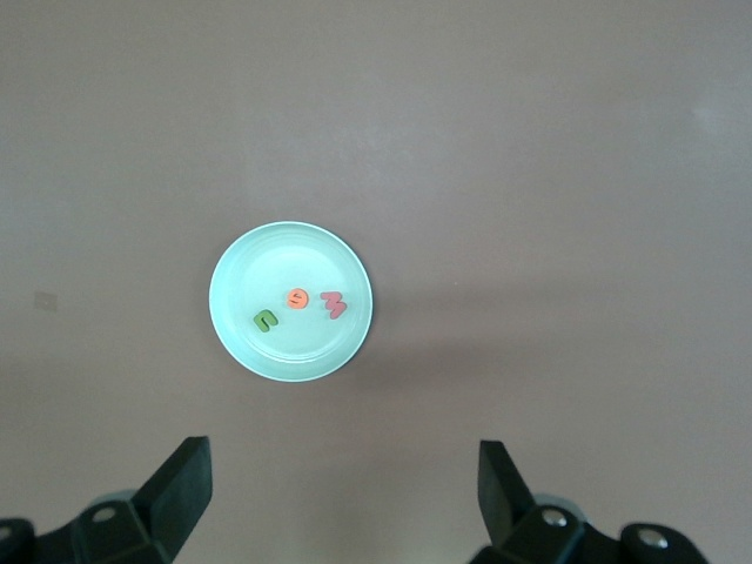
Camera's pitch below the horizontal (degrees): 82 deg
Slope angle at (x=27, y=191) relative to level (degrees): 0 deg
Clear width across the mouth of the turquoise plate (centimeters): 18.7 centimeters
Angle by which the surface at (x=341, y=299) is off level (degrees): 6 deg
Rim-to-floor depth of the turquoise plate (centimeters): 2.0 centimeters
